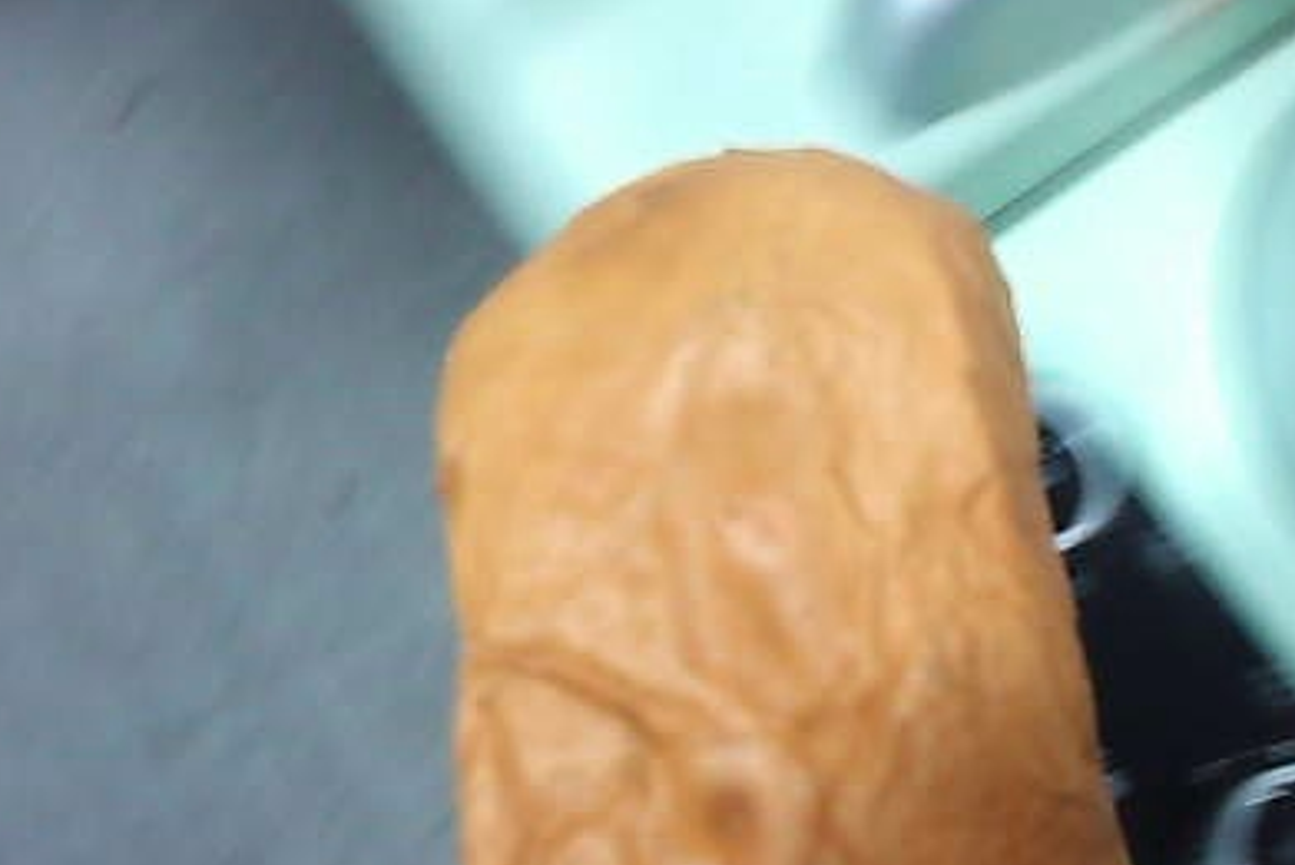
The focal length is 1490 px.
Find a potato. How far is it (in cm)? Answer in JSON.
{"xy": [779, 714], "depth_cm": 10.0}
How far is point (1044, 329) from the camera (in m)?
0.301
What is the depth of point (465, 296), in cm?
35.8
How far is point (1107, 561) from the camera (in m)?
0.289
